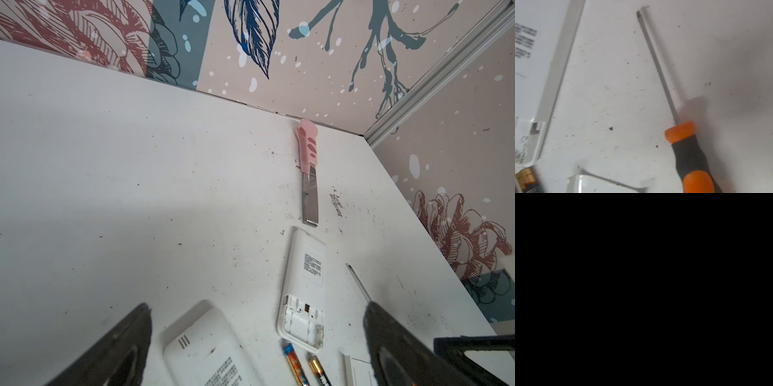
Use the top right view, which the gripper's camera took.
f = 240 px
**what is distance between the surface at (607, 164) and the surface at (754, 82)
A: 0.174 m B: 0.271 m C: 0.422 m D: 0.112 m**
D

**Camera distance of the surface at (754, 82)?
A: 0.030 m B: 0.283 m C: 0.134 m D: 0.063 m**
C

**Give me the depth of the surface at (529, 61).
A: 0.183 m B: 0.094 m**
A

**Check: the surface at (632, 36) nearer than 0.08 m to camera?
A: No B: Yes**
A

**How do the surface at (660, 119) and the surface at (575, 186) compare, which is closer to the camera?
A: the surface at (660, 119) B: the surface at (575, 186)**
A

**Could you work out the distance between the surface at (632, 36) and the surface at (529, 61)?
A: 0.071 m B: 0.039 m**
A

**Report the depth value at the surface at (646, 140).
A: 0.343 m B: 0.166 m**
B

